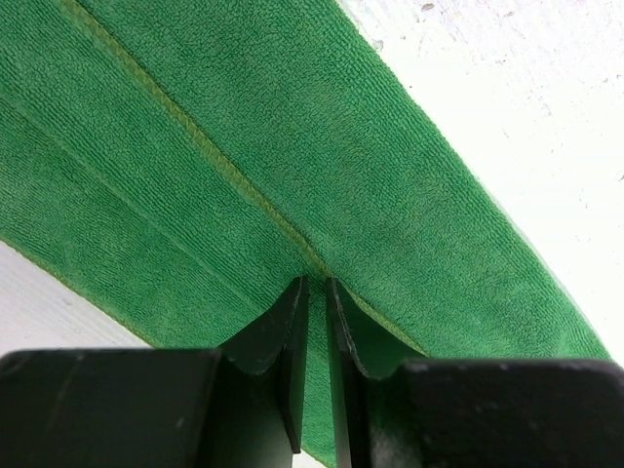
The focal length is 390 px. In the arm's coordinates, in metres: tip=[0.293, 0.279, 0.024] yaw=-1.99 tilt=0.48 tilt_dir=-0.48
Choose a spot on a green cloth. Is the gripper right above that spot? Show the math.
Green cloth: pixel (202, 153)
Going straight down, the gripper lands at: (315, 270)
Offset right in the image ≈ -0.041 m
Offset up in the image ≈ 0.050 m
Image right, in the arm's axes = (cos(yaw), sin(yaw)) = (cos(-1.99), sin(-1.99)) = (-0.407, -0.913)
Image up, in the arm's axes = (-sin(yaw), cos(yaw)) = (0.913, -0.407)
Move = offset right · image right + offset up · image up = -0.041 · (-0.407, -0.913) + 0.050 · (0.913, -0.407) = (0.062, 0.017) m
Goal = tip + move = (0.293, 0.279) + (0.062, 0.017) = (0.355, 0.296) m
Distance to move = √(0.062² + 0.017²) = 0.064 m
Lined up (within 0.02 m)? 0.064 ≥ 0.02, so no
